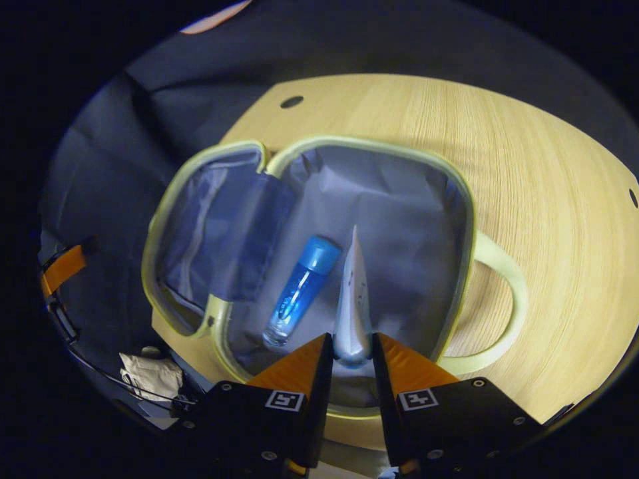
**Question:** Which of the point at (432, 181) and the silvery tube at (351, 299) is the camera farther from?
A. the silvery tube at (351, 299)
B. the point at (432, 181)
**Answer:** B

**Question:** Give me the depth of the pale green suitcase at (466, 219).
A. 14.4cm
B. 22.6cm
**Answer:** A

**Question:** Find the distance between the point at (353, 84) and the camera.
A. 51.1cm
B. 77.1cm
C. 33.8cm
D. 116.6cm
**Answer:** C

**Question:** Check whether the distance from the camera to the point at (301, 308) is below 50cm.
A. Yes
B. No
**Answer:** A

**Question:** distance camera the blue-capped bottle at (299, 290)
A. 5.8cm
B. 21.2cm
C. 11.1cm
**Answer:** B

